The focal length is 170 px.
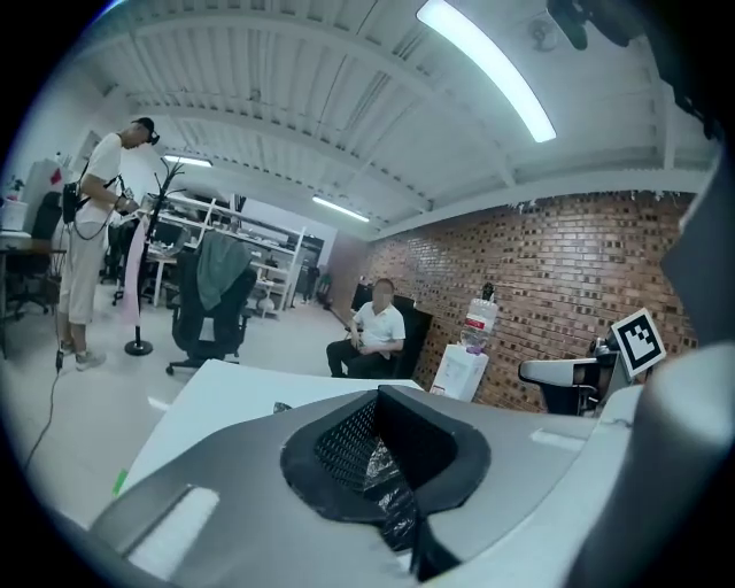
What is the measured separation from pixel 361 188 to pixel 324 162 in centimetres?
80.7

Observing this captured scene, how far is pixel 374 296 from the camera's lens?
4.947 ft

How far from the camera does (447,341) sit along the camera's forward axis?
1813 mm

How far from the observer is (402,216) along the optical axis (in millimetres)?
3459

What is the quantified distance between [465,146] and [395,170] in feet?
3.398

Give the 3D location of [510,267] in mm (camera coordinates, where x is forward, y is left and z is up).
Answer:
(1355, -1314, 270)

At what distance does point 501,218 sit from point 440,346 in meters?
1.578

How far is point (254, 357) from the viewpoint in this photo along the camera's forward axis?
1662 mm

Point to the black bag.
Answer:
(388, 488)

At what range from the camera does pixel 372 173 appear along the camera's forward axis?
2.188 m

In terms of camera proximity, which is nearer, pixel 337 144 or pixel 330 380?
pixel 330 380

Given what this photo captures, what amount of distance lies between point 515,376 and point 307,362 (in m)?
2.193

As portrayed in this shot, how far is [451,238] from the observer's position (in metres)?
2.079

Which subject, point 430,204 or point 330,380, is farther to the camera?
point 430,204

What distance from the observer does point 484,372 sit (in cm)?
134.9

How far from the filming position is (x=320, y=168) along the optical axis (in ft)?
8.041

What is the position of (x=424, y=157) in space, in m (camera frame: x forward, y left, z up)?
(1.748, -0.661, 1.702)

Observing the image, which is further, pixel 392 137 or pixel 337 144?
pixel 337 144
